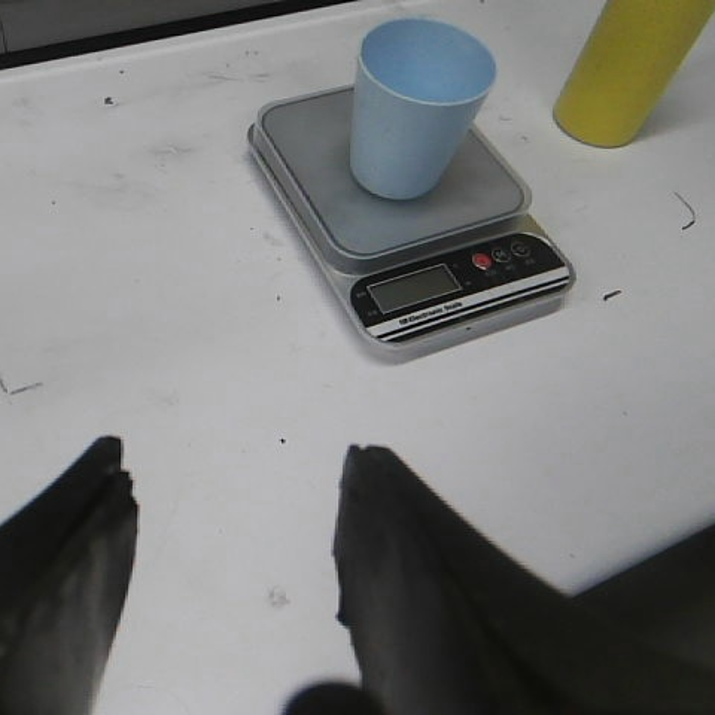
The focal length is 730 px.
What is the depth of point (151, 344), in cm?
42.2
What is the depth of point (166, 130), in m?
0.530
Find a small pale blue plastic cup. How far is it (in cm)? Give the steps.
Position in the image: (423, 70)
Edges: (356, 81), (464, 135)
Size in the image = √((464 − 356)² + (135 − 81)²) = 121 px
Physical size ≈ 6.7 cm
Distance = focal length × physical size ÷ size in the image = 730 × 6.7 ÷ 121 = 40.4 cm
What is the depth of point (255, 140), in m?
0.492
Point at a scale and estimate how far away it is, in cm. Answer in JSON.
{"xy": [440, 268], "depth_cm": 44.1}
